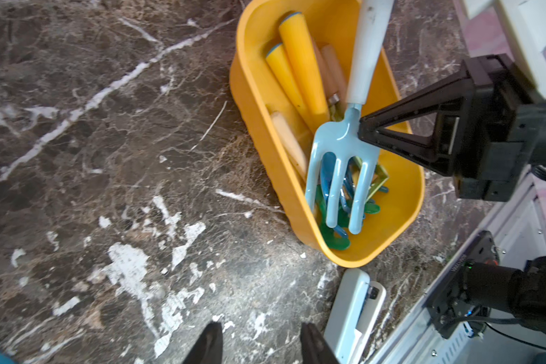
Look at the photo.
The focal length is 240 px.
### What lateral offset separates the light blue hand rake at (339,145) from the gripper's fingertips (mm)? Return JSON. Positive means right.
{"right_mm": 79}

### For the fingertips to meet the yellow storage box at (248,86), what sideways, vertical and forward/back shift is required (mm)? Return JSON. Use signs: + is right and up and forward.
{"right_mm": -10, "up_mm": 79, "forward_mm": 153}

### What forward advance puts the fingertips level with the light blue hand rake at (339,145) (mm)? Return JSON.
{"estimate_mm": 173}

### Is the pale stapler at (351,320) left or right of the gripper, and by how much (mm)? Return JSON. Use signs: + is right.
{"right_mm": 104}

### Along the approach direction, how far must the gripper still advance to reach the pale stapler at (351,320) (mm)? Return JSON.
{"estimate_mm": 123}

